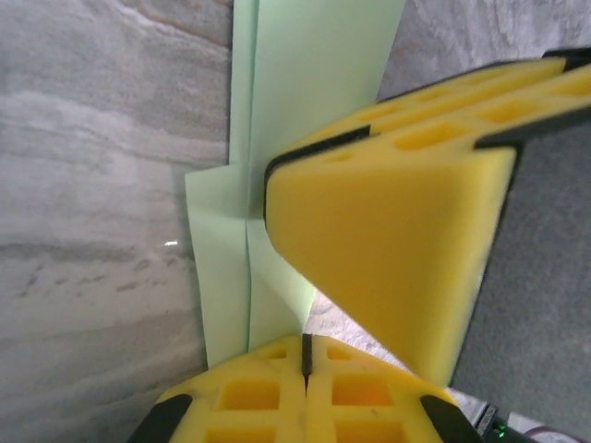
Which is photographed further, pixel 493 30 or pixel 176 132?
pixel 493 30

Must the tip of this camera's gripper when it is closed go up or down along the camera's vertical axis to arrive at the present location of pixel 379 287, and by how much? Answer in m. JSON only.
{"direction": "up", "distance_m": 0.026}

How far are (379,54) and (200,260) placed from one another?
73 mm

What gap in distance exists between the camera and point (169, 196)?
0.062m

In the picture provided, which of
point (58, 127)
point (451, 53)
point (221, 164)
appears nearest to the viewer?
point (58, 127)

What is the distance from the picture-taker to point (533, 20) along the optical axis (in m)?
0.205

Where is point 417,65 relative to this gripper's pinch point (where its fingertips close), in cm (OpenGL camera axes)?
(3.7, 8.6, -2.3)

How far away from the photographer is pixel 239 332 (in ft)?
0.263

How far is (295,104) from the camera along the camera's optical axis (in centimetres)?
7.8

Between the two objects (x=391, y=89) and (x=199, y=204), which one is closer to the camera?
(x=199, y=204)

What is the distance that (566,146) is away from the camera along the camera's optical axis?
0.038m

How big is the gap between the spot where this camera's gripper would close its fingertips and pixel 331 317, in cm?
1.8

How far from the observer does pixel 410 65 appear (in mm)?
113

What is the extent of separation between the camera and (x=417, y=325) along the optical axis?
49 millimetres

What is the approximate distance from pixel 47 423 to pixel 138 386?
0.014 meters

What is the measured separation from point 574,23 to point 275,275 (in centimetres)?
36.4

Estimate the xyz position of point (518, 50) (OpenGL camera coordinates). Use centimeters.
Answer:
(12.0, 9.4, -19.6)

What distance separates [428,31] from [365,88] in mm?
43

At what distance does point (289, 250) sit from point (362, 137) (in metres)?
0.027

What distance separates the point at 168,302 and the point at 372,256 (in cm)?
3.8

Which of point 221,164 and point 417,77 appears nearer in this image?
point 221,164

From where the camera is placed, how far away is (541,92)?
5.4 cm

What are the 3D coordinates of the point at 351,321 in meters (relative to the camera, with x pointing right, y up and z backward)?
(0.017, -0.032, -0.117)

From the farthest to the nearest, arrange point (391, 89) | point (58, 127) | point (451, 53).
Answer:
point (451, 53), point (391, 89), point (58, 127)

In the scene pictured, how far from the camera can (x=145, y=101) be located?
5.5 cm

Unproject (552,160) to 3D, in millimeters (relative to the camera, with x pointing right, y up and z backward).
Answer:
(28, 7, -39)

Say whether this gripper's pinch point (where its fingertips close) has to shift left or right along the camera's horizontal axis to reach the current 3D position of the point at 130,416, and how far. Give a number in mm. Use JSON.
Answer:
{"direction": "left", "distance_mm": 32}
